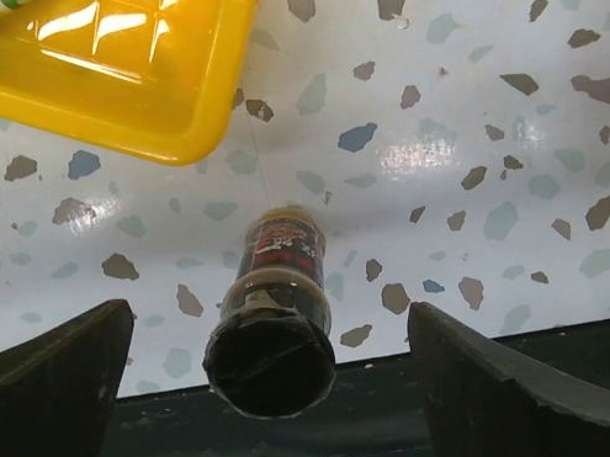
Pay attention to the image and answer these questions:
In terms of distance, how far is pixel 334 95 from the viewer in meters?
0.224

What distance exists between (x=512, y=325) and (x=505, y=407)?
0.197 metres

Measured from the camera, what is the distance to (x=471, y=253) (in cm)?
25.0

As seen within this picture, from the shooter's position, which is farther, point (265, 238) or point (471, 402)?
point (265, 238)

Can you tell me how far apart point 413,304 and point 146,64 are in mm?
159

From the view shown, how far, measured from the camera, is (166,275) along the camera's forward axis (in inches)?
10.01

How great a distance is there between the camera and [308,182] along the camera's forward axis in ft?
0.779

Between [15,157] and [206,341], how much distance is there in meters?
0.137

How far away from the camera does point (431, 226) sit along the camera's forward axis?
245mm

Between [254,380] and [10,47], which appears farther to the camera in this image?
[10,47]

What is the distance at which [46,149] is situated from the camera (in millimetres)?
232

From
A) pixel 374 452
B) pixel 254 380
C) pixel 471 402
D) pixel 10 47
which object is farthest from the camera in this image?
pixel 374 452

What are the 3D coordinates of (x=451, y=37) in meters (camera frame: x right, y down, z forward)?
(0.065, -0.085, 0.215)

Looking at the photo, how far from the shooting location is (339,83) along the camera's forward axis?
22.2 centimetres

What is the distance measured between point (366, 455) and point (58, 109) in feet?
0.817

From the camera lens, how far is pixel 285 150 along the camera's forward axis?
23.2 centimetres

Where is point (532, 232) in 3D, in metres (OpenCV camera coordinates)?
(0.116, 0.002, 0.246)

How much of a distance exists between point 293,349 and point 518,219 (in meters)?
0.154

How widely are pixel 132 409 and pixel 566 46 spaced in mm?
298

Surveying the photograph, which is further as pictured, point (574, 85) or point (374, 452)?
point (374, 452)

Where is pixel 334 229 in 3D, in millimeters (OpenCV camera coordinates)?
(15, 1, 246)

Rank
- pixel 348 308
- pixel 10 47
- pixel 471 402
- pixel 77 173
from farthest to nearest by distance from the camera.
pixel 348 308 > pixel 77 173 > pixel 10 47 > pixel 471 402

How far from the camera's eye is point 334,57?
0.218m
